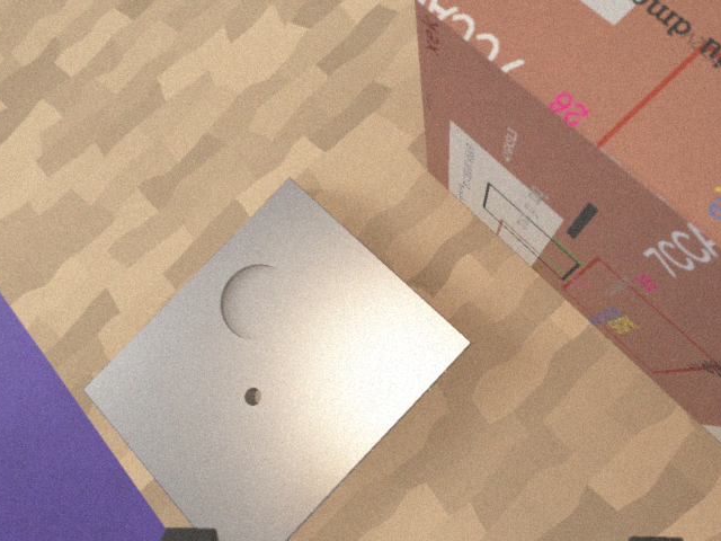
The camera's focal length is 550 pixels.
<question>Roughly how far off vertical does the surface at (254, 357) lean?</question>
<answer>90 deg</answer>
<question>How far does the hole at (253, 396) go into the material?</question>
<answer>11 mm</answer>
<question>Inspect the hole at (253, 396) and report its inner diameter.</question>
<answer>6 mm</answer>
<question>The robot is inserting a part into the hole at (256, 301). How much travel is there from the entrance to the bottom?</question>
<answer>3 mm</answer>
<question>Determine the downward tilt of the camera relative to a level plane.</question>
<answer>75 deg</answer>
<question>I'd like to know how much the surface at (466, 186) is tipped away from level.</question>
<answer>90 deg</answer>
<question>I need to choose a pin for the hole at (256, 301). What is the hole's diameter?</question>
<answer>29 mm</answer>
